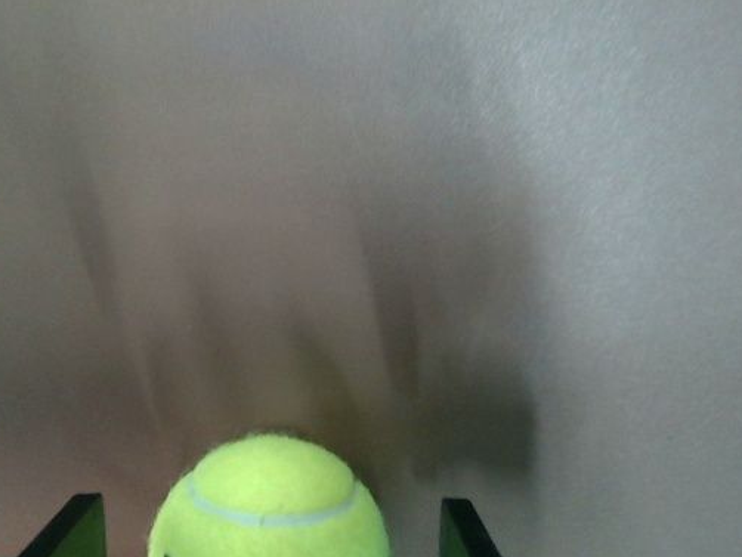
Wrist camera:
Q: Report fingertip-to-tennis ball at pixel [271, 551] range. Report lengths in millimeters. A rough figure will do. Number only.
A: 29
